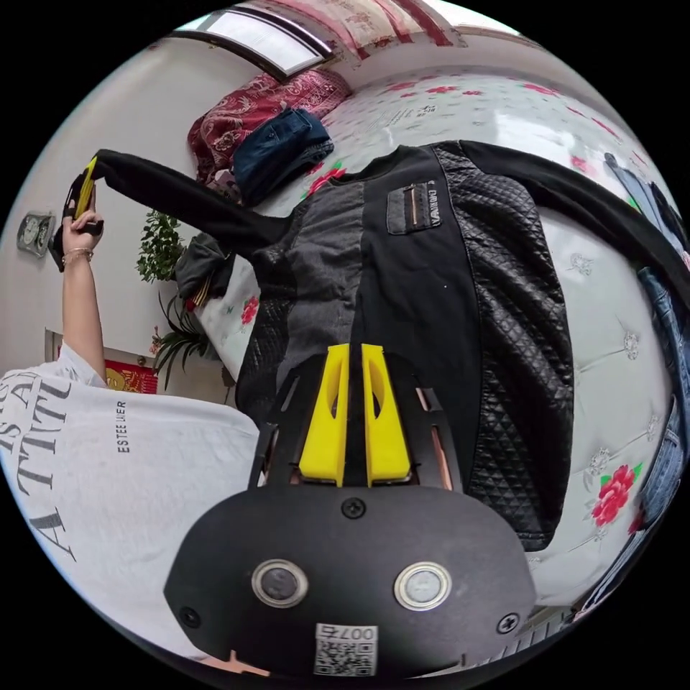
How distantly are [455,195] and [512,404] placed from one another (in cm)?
28.0

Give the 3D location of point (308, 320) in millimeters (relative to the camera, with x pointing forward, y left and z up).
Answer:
(304, 59, 50)

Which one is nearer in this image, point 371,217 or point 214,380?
point 371,217

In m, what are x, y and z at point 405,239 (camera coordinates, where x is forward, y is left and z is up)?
(0.245, -0.079, 0.154)

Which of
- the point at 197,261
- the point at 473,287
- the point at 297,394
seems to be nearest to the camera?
the point at 297,394

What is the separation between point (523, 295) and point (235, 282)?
2.296 ft

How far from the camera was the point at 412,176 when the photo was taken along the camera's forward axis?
266 millimetres

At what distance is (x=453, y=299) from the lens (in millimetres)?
196

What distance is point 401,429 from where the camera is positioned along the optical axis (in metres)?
0.071

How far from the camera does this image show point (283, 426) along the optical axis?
0.072 m

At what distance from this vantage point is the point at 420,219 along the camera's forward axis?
0.239 m

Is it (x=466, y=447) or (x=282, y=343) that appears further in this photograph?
(x=282, y=343)

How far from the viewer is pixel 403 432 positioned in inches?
2.76

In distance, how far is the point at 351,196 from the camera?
1.087 ft

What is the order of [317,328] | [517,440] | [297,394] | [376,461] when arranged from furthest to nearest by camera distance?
[317,328]
[517,440]
[297,394]
[376,461]

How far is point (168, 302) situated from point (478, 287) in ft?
5.247

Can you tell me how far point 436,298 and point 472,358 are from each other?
7.6 centimetres

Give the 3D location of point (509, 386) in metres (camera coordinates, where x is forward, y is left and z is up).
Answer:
(0.151, -0.152, -0.031)

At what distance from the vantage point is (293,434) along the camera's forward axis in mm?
69

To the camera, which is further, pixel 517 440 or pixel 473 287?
pixel 473 287

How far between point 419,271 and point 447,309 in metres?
0.061

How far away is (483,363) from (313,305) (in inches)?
9.73

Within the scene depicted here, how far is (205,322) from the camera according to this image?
0.644 meters
